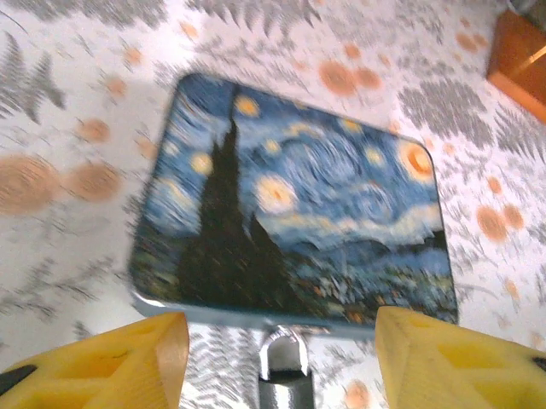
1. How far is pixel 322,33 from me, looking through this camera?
Pixel 322,33 sits about 0.370 m away.
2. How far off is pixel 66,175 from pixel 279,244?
It comes to 0.149 m.
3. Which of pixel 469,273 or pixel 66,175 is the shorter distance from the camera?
It's pixel 66,175.
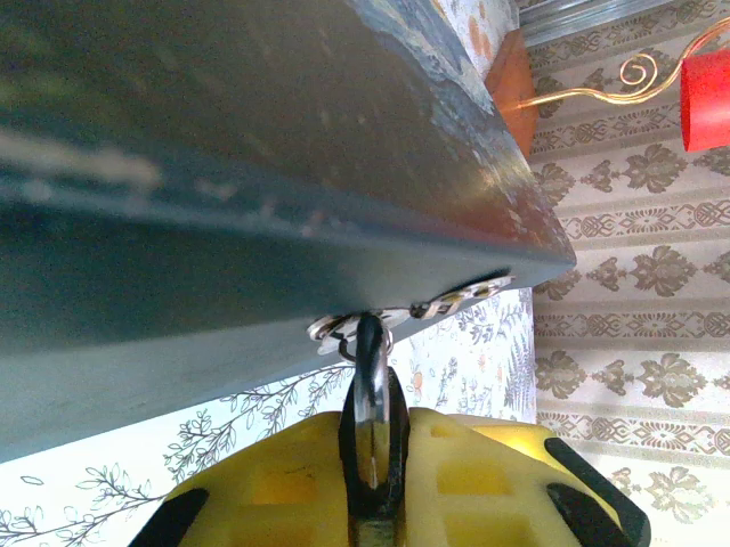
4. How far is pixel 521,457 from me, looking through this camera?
Pixel 521,457 sits about 0.070 m away.
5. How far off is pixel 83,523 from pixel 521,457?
It comes to 0.122 m.
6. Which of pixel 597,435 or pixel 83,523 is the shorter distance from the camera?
It's pixel 83,523.
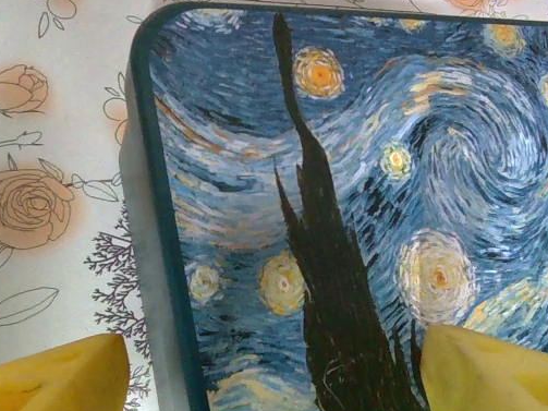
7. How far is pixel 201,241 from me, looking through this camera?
Pixel 201,241 sits about 0.080 m away.
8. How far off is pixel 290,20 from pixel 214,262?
It comes to 0.058 m.
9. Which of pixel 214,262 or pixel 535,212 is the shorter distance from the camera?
It's pixel 214,262.
